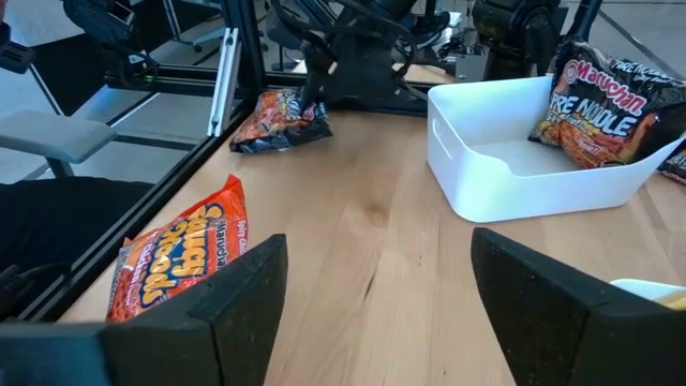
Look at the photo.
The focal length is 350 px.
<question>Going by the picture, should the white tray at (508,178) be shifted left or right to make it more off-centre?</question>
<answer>Right.</answer>
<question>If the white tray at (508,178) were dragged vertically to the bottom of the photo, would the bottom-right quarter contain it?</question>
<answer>Yes.</answer>
